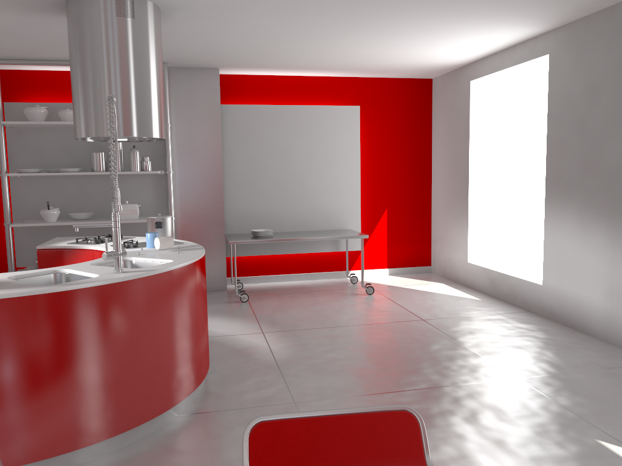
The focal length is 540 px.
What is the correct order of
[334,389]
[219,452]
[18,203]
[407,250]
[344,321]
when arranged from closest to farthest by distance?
[219,452]
[334,389]
[344,321]
[18,203]
[407,250]

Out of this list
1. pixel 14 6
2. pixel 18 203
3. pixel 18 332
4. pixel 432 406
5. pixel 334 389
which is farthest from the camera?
pixel 18 203

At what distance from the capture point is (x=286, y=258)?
6.94 meters

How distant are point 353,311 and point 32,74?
4.46m

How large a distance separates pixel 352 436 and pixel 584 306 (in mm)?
4005

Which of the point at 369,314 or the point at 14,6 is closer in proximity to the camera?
the point at 14,6

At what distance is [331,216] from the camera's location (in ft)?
22.0

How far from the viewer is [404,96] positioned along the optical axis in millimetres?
7059

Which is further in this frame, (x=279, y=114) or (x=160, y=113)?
(x=279, y=114)

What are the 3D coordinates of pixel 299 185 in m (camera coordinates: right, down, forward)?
(-0.14, -0.57, 6.58)

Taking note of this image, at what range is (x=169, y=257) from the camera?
328cm

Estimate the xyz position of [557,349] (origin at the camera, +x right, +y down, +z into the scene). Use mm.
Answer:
(1894, 892, 4133)

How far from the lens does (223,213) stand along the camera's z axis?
20.8 feet

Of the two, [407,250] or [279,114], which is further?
[407,250]

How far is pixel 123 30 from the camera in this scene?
3.66 metres

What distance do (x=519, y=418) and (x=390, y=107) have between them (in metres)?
4.86

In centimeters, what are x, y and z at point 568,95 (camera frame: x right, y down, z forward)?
(219, -117, 459)

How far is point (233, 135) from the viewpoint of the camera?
20.8 ft

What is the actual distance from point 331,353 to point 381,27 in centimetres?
274

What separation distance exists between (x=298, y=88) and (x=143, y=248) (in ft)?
12.4

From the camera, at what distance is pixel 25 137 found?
5870mm

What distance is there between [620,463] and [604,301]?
6.68ft

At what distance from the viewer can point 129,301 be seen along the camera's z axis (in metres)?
2.69
